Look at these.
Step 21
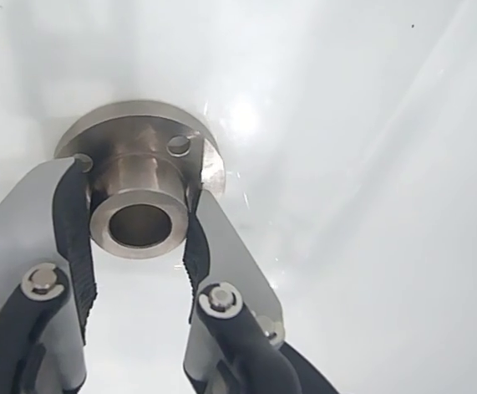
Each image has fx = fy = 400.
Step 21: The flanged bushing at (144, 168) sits 11.7 centimeters from the camera.
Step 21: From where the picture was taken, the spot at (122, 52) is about 10.0 centimeters away.
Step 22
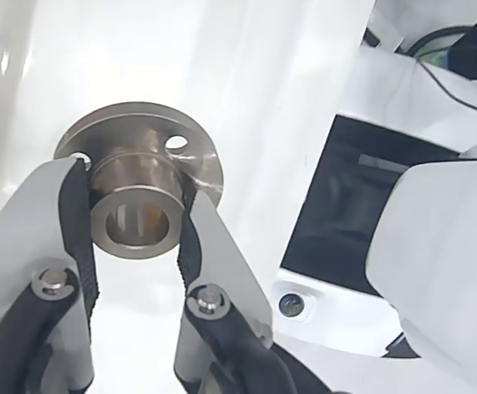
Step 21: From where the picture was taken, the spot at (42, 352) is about 7.3 centimeters away.
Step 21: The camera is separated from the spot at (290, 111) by 12.5 centimeters.
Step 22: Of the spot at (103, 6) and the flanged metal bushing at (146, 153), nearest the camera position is the flanged metal bushing at (146, 153).
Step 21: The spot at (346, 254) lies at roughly 17.9 centimeters from the camera.
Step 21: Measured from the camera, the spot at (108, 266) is 15.5 centimeters away.
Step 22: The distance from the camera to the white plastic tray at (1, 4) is 22.5 centimeters.
